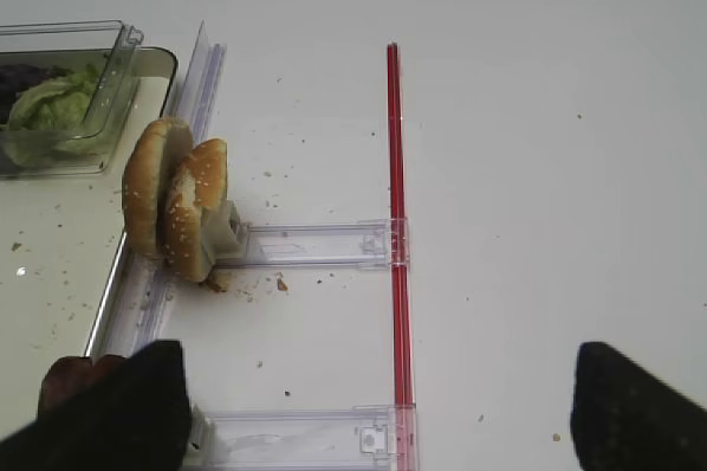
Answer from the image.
- Along the line the hand is pointing, how far ahead of the fingertips does the patties seen at column 71, row 376 lie? Round it. Answer in a sentence.
- The remaining forward travel before the fingers are even with the patties seen at column 71, row 376 is 14 cm.
- can u tell if the patties seen at column 71, row 376 is left or right of gripper
Answer in a sentence.
- Aligning the TCP with the patties seen at column 71, row 376 requires a shift to the left.
